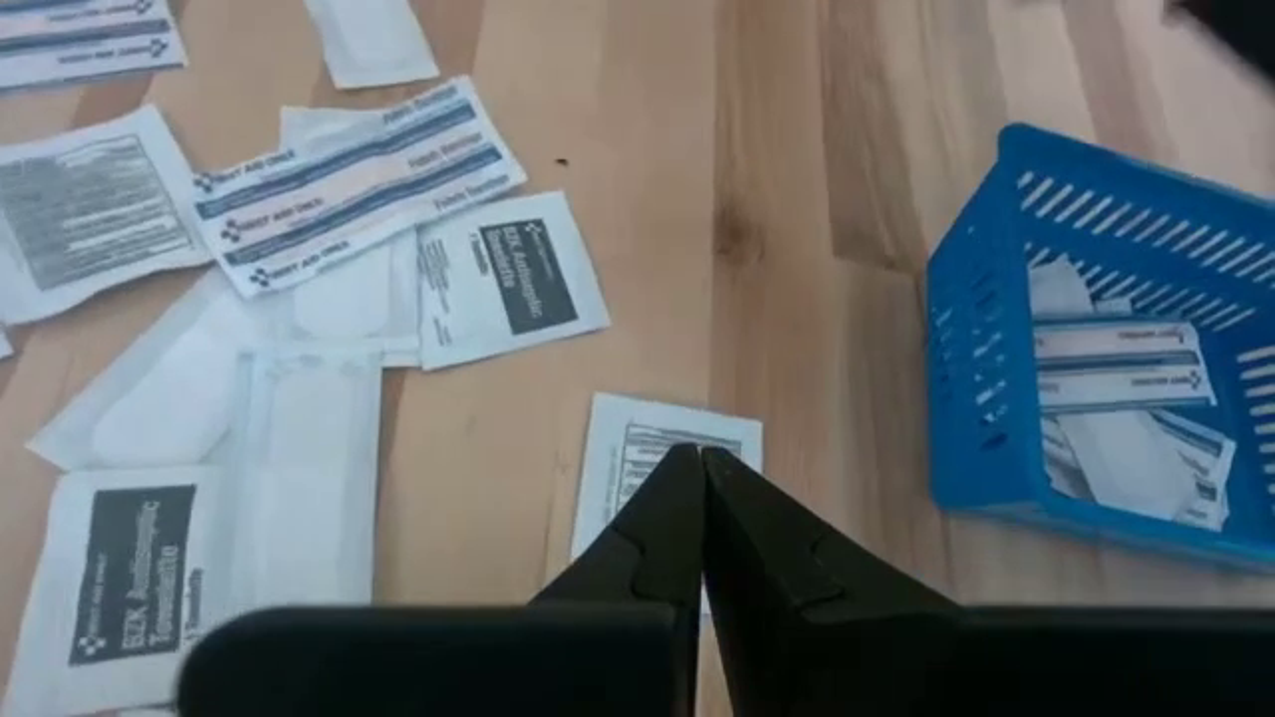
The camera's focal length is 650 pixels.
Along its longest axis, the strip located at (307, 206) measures 9.0 cm.
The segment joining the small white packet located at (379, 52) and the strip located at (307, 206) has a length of 6.5 cm.
